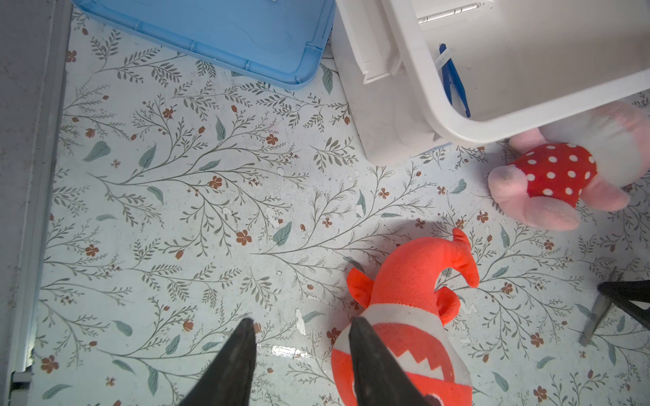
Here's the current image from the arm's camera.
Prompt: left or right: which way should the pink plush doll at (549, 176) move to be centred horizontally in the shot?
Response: left

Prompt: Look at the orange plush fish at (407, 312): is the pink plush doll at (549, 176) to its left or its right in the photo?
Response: right

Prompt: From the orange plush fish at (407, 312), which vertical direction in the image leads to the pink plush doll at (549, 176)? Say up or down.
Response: up

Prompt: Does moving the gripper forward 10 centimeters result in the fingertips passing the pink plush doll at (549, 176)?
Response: No

